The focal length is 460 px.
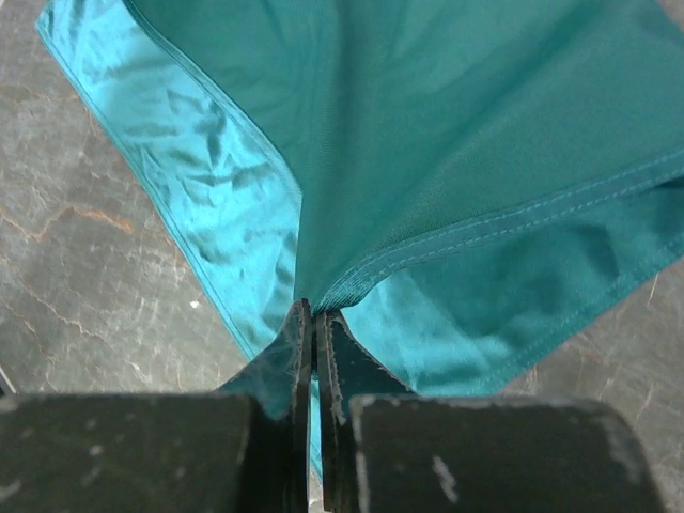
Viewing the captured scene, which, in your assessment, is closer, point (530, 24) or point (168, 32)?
point (530, 24)

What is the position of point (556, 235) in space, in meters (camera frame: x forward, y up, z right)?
(0.216, 0.009, 0.098)

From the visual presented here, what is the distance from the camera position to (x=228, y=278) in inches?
11.31

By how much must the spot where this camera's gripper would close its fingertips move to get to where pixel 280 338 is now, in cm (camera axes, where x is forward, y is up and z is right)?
(-4.1, -0.2, -0.6)

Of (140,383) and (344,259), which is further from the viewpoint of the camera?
(140,383)

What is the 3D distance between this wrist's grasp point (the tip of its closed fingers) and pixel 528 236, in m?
0.122

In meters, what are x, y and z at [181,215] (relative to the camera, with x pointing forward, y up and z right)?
(0.308, 0.028, -0.109)

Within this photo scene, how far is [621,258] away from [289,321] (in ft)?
0.531

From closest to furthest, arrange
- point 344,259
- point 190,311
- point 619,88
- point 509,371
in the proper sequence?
point 344,259, point 619,88, point 509,371, point 190,311

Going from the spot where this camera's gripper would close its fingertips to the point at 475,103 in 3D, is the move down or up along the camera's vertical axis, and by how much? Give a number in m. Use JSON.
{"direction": "up", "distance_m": 0.093}

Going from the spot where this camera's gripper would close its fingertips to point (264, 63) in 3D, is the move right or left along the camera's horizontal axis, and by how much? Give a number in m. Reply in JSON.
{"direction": "left", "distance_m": 0.040}

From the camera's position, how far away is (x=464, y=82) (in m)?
0.235

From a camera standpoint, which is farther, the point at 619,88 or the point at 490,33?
the point at 490,33

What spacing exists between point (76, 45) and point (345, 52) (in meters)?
0.261

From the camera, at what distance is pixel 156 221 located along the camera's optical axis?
12.49 inches

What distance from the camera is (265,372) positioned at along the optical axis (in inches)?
3.44

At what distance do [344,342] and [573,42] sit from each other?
186 mm

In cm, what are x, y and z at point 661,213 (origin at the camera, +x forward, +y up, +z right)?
(20.1, 1.8, 13.5)

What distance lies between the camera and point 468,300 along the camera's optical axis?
0.759 ft

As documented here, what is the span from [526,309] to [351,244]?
10.5 cm

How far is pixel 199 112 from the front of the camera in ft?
1.026

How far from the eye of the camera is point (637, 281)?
0.205 metres

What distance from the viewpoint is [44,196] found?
36.9 cm

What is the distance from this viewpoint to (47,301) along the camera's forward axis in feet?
1.160

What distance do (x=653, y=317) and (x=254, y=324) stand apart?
201mm

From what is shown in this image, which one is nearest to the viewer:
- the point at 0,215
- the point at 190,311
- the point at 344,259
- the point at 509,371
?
the point at 344,259
